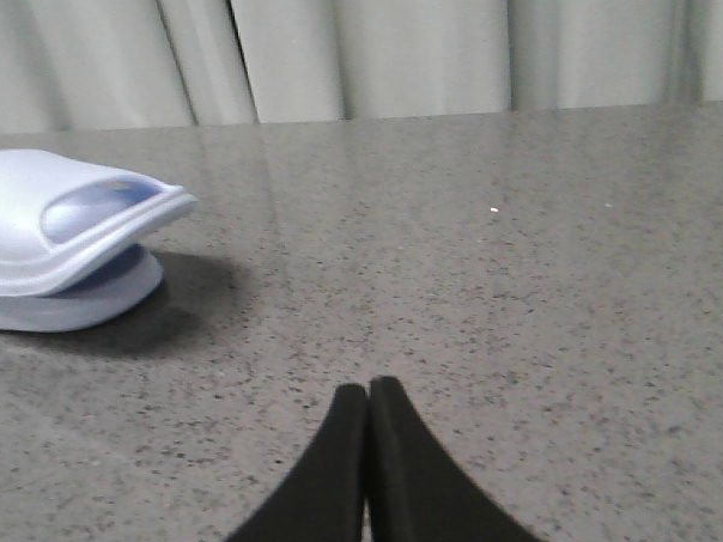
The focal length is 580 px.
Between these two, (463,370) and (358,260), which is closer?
(463,370)

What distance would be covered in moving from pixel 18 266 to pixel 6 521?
11.1cm

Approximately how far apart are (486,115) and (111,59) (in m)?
0.402

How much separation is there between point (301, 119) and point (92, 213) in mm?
362

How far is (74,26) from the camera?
0.629 metres

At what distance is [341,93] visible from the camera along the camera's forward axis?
607 millimetres

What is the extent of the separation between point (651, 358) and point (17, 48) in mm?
701

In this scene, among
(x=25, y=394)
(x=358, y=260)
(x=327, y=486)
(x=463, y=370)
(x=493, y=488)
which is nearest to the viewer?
(x=327, y=486)

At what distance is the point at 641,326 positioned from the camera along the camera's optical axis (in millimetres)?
282

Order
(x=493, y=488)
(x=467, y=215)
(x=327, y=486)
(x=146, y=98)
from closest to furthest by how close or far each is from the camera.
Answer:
1. (x=327, y=486)
2. (x=493, y=488)
3. (x=467, y=215)
4. (x=146, y=98)

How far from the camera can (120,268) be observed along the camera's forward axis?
33.0cm

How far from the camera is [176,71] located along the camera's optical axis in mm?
629

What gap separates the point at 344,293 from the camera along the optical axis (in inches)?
13.28

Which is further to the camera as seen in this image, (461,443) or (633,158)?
(633,158)

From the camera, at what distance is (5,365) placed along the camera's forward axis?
320 mm

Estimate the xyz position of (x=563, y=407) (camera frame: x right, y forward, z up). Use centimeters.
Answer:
(8.4, 24.5, -5.7)

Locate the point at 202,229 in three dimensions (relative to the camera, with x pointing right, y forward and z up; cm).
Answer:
(-11.6, 43.2, 3.1)

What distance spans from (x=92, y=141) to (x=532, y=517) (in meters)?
0.606

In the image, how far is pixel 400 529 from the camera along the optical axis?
0.220 feet

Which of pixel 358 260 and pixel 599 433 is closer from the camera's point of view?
pixel 599 433

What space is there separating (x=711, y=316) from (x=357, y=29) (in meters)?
0.422

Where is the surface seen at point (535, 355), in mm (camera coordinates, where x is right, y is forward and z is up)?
(81, 274, -40)

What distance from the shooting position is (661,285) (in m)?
0.307
